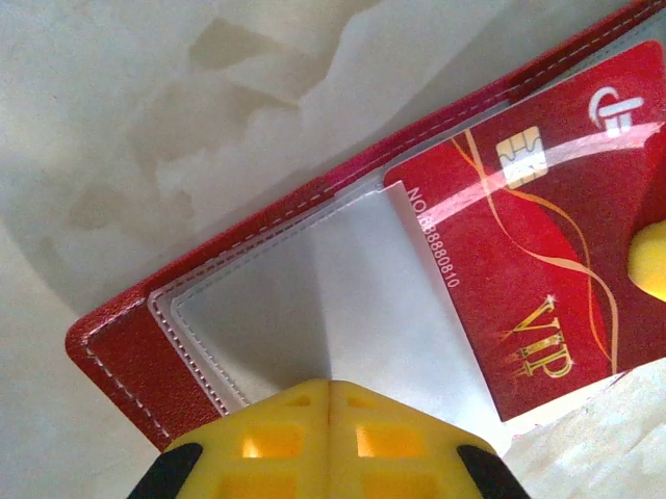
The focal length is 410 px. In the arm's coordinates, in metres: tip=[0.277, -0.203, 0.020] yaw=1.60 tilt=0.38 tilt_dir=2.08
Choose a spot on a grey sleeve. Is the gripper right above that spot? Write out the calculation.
Grey sleeve: at (343, 301)
Spot straight below the gripper: (319, 383)
Error right in the picture: about 0.005 m
Error up in the picture: about 0.023 m
Picture right, in the arm's axes = (cos(yaw), sin(yaw)) = (cos(1.60), sin(1.60)) = (-0.029, 1.000)
Picture up, in the arm's axes = (-sin(yaw), cos(yaw)) = (-1.000, -0.029)
Move = error right * picture right + error up * picture up = 0.005 * (-0.029, 1.000) + 0.023 * (-1.000, -0.029) = (-0.023, 0.004) m
New position = tip + move = (0.277, -0.203) + (-0.023, 0.004) = (0.254, -0.199) m
Length of the move = sqrt((-0.023)^2 + 0.004^2) = 0.023 m
Lined up (within 0.02 m)? 0.023 >= 0.02, so no
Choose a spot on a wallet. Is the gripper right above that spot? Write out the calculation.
Wallet: at (114, 348)
Spot straight below the gripper: (319, 383)
Error right in the picture: about -0.044 m
Error up in the picture: about 0.017 m
Picture right, in the arm's axes = (cos(yaw), sin(yaw)) = (cos(1.60), sin(1.60)) = (-0.029, 1.000)
Picture up, in the arm's axes = (-sin(yaw), cos(yaw)) = (-1.000, -0.029)
Move = error right * picture right + error up * picture up = -0.044 * (-0.029, 1.000) + 0.017 * (-1.000, -0.029) = (-0.016, -0.044) m
New position = tip + move = (0.277, -0.203) + (-0.016, -0.044) = (0.261, -0.247) m
Length of the move = sqrt((-0.016)^2 + (-0.044)^2) = 0.047 m
Lined up (within 0.02 m)? 0.047 >= 0.02, so no
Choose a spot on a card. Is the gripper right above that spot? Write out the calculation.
Card: at (531, 281)
Spot straight below the gripper: (319, 383)
Error right in the picture: about 0.048 m
Error up in the picture: about 0.026 m
Picture right, in the arm's axes = (cos(yaw), sin(yaw)) = (cos(1.60), sin(1.60)) = (-0.029, 1.000)
Picture up, in the arm's axes = (-sin(yaw), cos(yaw)) = (-1.000, -0.029)
Move = error right * picture right + error up * picture up = 0.048 * (-0.029, 1.000) + 0.026 * (-1.000, -0.029) = (-0.027, 0.047) m
New position = tip + move = (0.277, -0.203) + (-0.027, 0.047) = (0.250, -0.156) m
Length of the move = sqrt((-0.027)^2 + 0.047^2) = 0.054 m
Lined up (within 0.02 m)? 0.054 >= 0.02, so no
